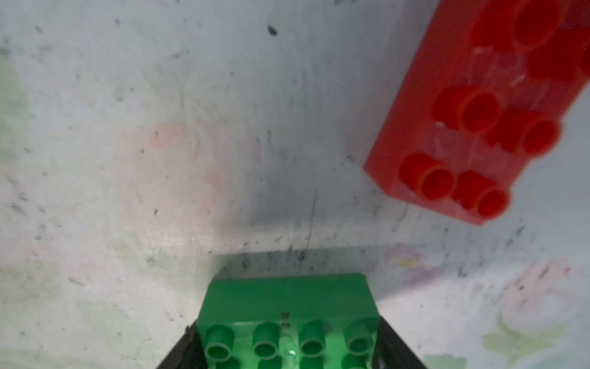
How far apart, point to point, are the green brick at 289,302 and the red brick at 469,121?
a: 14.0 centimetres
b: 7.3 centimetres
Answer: b
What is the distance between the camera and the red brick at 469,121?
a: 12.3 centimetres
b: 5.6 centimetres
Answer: b
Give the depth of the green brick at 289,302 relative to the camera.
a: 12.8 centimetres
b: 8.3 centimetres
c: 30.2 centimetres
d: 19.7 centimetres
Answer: b
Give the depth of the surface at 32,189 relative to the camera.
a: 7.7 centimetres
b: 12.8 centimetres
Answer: a
